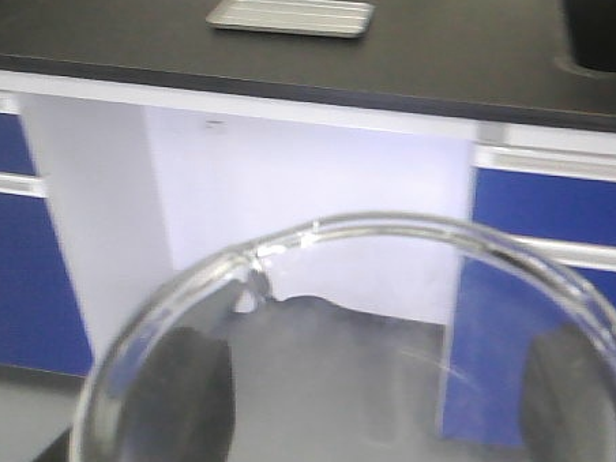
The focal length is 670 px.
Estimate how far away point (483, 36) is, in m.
1.04
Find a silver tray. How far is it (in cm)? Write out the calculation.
Pixel: (289, 14)
Opposite edges: (213, 9), (370, 21)
Size in the image = √((370 − 213)² + (21 − 9)²) = 157 px
True size ≈ 25.0 cm
Distance = focal length × true size / size in the image = 670 × 25.0 / 157 = 106.7 cm
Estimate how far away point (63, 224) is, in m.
1.14
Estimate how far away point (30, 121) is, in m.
1.02
